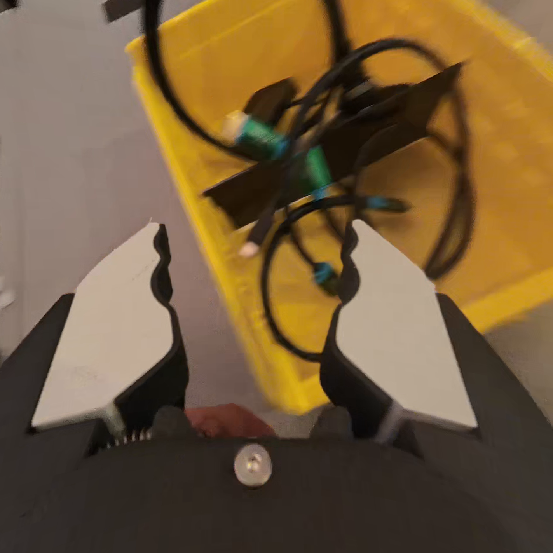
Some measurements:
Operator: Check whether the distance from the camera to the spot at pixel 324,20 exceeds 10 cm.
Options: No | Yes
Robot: Yes
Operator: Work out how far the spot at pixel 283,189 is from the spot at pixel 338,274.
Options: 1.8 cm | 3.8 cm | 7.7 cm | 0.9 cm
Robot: 7.7 cm
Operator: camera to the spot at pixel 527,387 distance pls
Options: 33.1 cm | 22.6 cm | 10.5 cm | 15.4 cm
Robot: 22.6 cm
